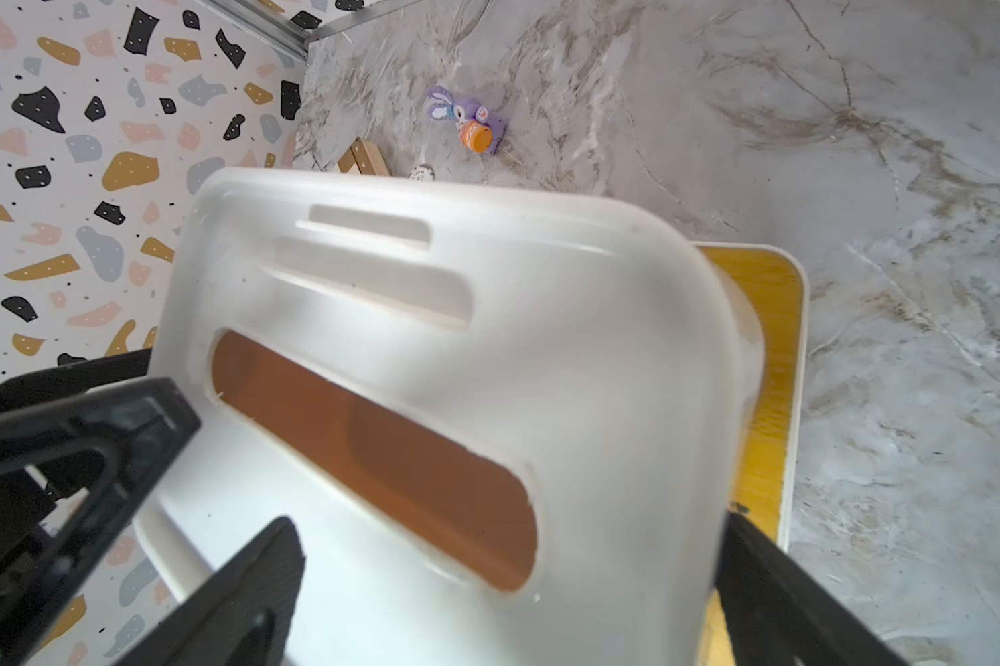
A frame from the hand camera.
How far ahead of the fingertips, along the gripper's axis, is the purple bunny toy at pixel (469, 121)? Reply in plain English.
Answer: I'd say 15.1 inches.
How much should the claw move across and up or down to aim at the purple bunny toy at pixel (469, 121)? Reply in plain English.
Answer: You'd go 1.5 inches to the left and 1.0 inches up.
